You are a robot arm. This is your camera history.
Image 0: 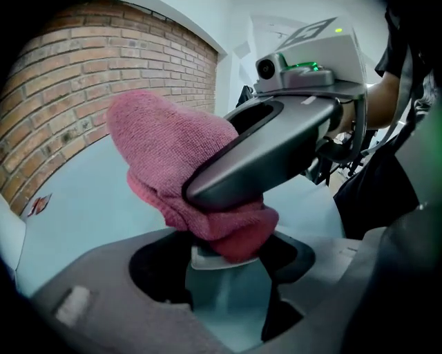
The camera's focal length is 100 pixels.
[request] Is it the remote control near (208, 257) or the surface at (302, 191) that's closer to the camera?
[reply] the remote control near (208, 257)
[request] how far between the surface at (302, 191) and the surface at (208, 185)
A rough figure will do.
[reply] 7 in
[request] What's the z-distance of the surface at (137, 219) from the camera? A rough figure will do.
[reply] 4 in
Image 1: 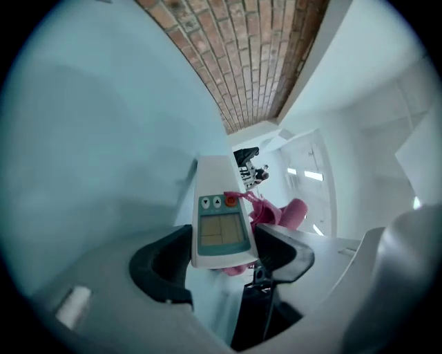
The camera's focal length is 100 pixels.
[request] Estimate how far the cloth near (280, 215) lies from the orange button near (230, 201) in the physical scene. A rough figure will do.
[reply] 2 in
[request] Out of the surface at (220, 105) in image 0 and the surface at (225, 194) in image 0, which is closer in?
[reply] the surface at (225, 194) in image 0
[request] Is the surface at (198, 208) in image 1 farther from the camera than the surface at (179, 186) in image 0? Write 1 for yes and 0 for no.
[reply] 1
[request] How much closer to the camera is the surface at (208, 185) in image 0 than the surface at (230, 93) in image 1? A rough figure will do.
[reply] 23 in
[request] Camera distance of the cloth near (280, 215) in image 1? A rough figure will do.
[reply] 4 in
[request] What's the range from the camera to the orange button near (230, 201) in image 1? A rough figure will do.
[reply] 5 in
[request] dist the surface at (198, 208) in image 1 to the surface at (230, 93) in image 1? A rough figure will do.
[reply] 32 in
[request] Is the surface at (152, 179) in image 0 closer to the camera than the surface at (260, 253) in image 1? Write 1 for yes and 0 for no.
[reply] 1
